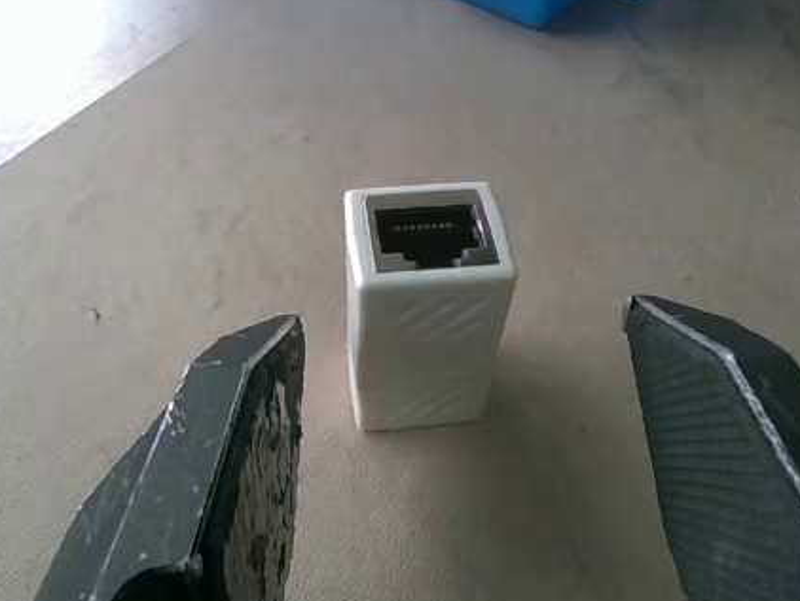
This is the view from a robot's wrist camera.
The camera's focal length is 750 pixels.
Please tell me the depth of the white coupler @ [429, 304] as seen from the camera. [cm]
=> Roughly 9.5 centimeters
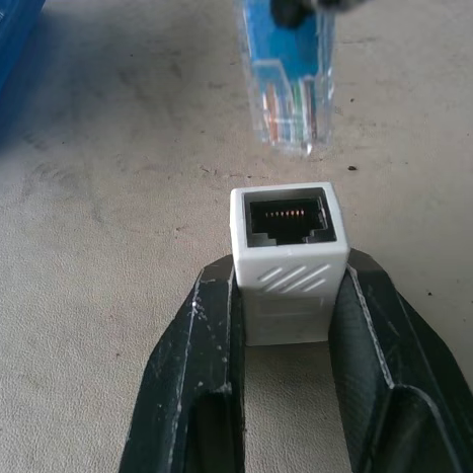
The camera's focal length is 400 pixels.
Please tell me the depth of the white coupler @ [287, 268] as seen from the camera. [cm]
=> Roughly 7.1 centimeters
